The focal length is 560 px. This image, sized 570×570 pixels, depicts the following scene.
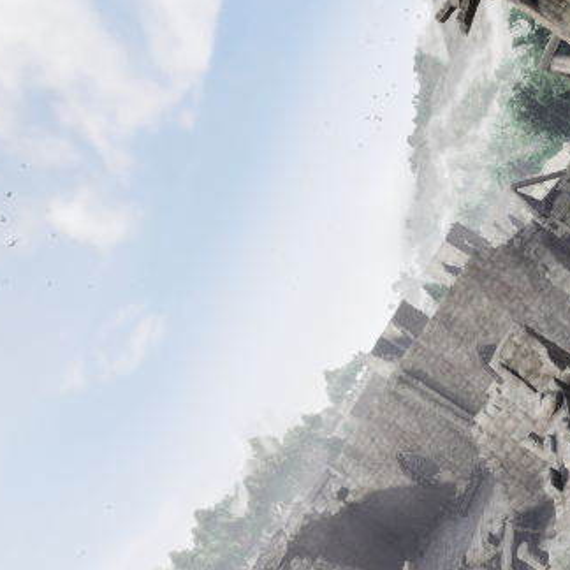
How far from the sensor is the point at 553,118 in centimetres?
5017

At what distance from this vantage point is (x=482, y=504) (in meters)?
24.6

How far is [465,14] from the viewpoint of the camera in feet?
30.6

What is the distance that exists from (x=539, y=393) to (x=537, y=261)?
46.1 feet

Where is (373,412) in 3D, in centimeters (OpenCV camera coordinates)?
(514, 729, 3073)

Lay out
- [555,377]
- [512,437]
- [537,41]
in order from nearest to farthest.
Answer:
[555,377]
[512,437]
[537,41]

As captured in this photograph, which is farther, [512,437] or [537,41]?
[537,41]

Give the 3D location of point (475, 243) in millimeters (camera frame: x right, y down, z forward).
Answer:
(26662, -5376, 76614)

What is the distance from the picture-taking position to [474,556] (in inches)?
793

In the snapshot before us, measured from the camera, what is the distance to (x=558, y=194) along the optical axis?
41383mm

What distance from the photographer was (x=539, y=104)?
50907mm

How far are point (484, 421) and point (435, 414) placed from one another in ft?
36.3

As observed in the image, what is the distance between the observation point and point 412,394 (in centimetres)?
2893

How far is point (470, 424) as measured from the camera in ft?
92.9

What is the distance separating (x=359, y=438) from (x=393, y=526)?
648 cm

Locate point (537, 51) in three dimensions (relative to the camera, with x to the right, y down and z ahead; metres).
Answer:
(12.80, -11.35, 28.99)

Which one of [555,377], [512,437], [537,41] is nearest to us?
[555,377]

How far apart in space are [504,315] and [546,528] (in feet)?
38.3

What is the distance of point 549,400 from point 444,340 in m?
17.6

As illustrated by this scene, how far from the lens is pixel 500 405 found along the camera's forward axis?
18.0 metres

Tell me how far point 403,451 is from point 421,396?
4078 mm
